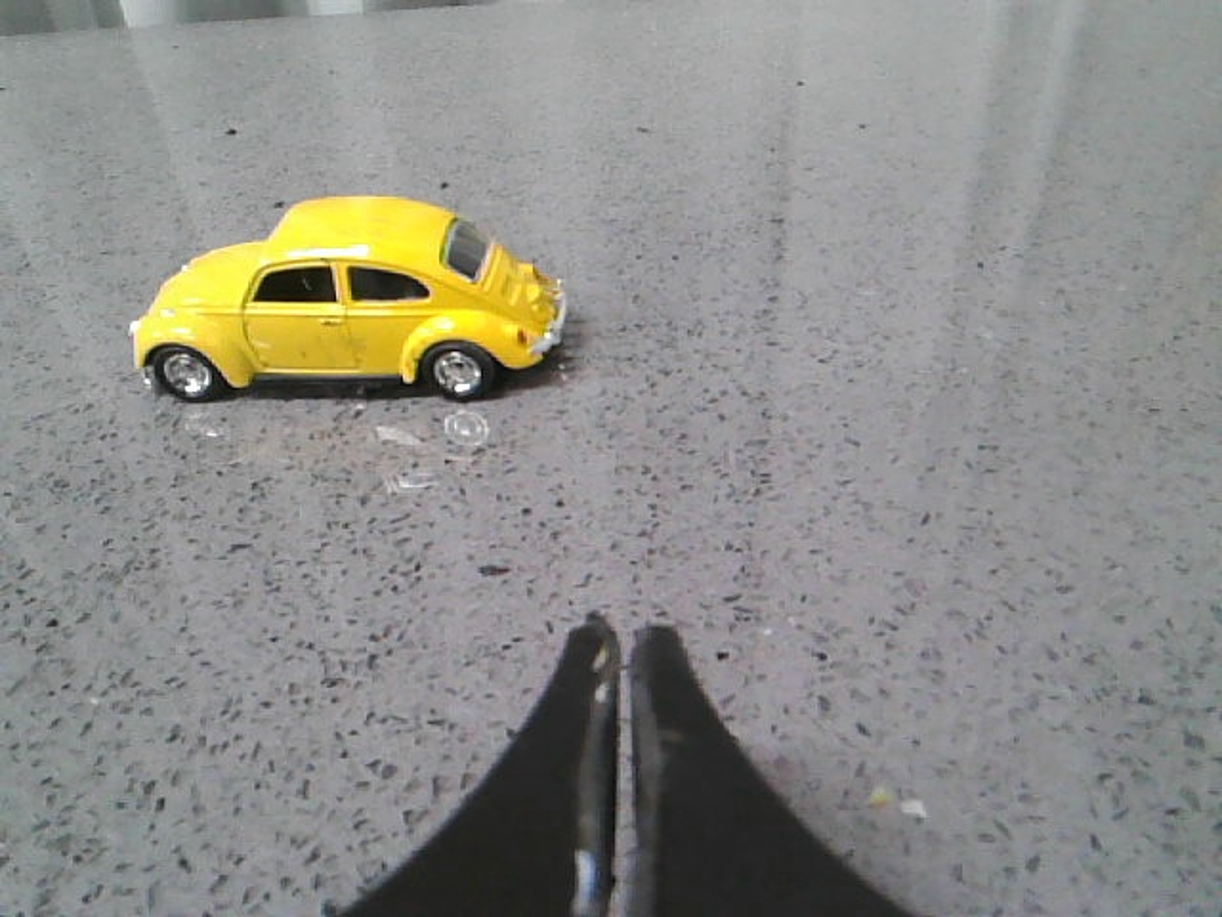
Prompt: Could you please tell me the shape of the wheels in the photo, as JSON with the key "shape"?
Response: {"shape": "round"}

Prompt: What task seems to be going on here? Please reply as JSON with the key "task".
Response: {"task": "possibly getting ready to pick up the yellow toy car"}

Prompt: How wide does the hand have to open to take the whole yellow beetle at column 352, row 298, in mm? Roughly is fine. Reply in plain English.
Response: In reality, the whole yellow beetle at column 352, row 298 is 47 mm wide.

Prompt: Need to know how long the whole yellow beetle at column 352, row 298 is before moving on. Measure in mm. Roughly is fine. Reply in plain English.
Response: The object referred to as the whole yellow beetle at column 352, row 298 is roughly 106 mm long.

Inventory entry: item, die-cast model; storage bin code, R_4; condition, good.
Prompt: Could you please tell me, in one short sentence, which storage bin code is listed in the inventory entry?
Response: The storage bin code listed is R_4.

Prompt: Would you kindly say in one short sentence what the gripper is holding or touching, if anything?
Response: The gripper does not appear to be holding anything.

